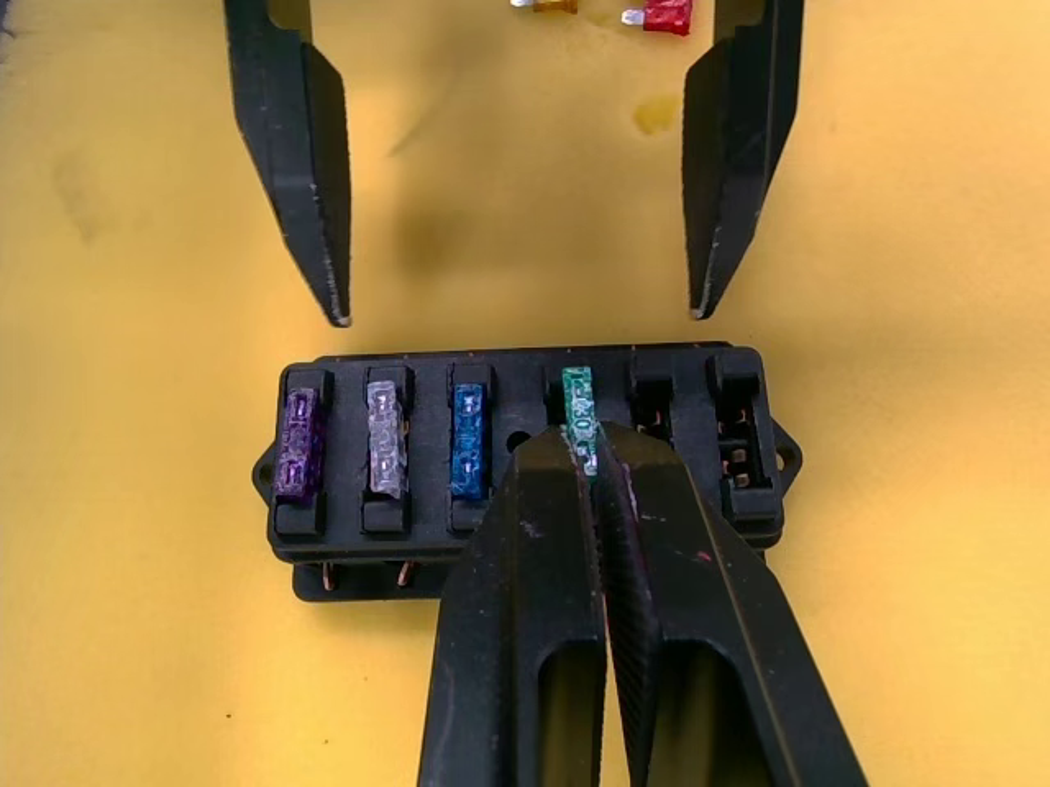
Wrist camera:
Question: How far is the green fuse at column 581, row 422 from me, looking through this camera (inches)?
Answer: About 4.3 inches from the camera.

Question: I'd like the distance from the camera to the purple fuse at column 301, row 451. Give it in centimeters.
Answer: Approximately 11.1 centimeters.

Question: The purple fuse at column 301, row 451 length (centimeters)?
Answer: It's 2.0 centimeters long.

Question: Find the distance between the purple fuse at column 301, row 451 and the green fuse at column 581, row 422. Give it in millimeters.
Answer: My estimate is 49 millimeters.

